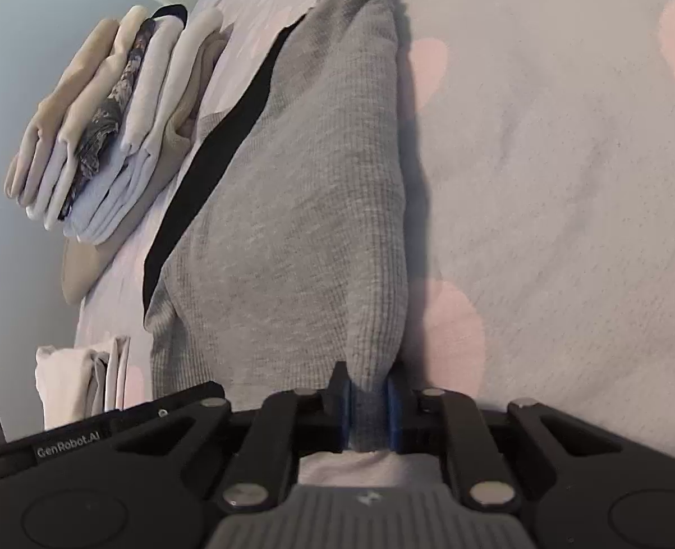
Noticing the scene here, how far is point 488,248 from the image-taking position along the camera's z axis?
140 millimetres

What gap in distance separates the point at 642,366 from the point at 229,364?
0.165 metres

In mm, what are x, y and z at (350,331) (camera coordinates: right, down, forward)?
(4, 19, 137)

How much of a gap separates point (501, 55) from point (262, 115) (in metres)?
0.154

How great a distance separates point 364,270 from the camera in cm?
14.0

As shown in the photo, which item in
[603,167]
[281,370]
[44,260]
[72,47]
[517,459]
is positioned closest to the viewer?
[517,459]

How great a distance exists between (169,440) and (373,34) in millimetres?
215

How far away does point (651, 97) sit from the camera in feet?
0.353

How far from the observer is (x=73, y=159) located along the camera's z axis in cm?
39.1

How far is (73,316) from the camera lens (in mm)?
1421

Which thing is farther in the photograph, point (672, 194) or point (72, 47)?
point (72, 47)

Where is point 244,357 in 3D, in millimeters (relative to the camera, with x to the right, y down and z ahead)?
(-41, 37, 180)

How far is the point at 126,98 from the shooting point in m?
0.419

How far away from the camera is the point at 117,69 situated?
0.434 meters

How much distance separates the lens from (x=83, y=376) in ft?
1.275

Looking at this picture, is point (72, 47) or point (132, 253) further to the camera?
point (72, 47)

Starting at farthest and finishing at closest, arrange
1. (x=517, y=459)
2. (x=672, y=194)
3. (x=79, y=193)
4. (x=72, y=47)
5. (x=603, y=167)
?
1. (x=72, y=47)
2. (x=79, y=193)
3. (x=603, y=167)
4. (x=672, y=194)
5. (x=517, y=459)

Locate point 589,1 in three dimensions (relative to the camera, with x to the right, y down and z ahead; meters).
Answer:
(0.112, -0.125, 0.135)

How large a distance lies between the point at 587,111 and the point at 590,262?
0.197 ft

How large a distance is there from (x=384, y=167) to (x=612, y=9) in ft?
0.419

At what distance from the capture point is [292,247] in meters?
0.166

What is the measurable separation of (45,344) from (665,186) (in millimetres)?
1754

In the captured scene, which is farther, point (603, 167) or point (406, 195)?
point (406, 195)
